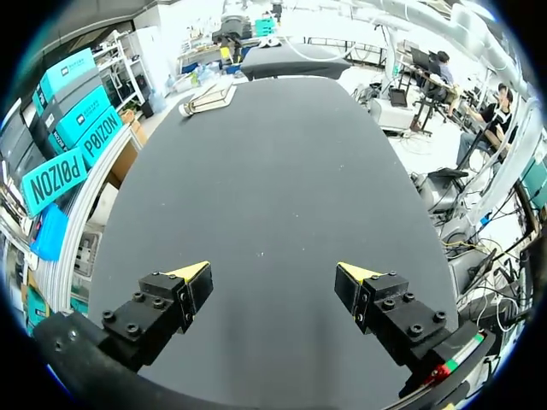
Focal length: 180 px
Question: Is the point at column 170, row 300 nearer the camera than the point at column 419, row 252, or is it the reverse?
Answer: the point at column 170, row 300

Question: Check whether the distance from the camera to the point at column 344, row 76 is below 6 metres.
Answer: yep

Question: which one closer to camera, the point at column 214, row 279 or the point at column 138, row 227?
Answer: the point at column 214, row 279

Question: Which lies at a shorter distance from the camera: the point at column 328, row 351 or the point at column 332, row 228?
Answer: the point at column 328, row 351

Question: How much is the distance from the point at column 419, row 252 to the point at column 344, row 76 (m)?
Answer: about 3.503 metres

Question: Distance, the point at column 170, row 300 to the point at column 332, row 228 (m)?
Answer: about 0.237 metres

